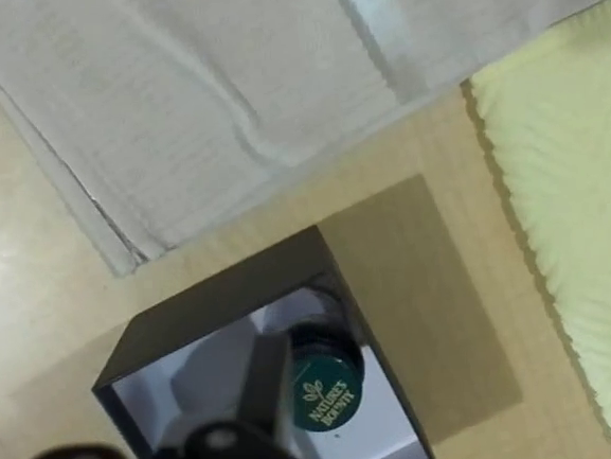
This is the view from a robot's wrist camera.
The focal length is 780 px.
What depth would a depth sensor at the camera report for pixel 513,368? (in mm) Answer in JSON. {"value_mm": 470}
Tell me how far into the scene the dark-green-capped bottle near 327,392 sits, measured from the camera. (in mm) Answer in JSON. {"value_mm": 350}
How far into the scene is pixel 479,389, counting from the camera? (in mm) Answer in JSON. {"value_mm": 472}
How far does the camera sit from pixel 590,244? (in mm) Answer in JSON. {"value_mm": 450}
From the dark-green-capped bottle near 327,392, how far is pixel 590,244? (in mm) Answer in JSON. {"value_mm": 198}
Where along the depth axis is pixel 67,69, counting from the camera? (in mm) Answer in JSON. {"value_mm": 421}
what depth is pixel 450,368 at
(in mm) Answer in JSON. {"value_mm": 468}
Is pixel 155,319 less than 800 millimetres from the camera? Answer in JSON. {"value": true}
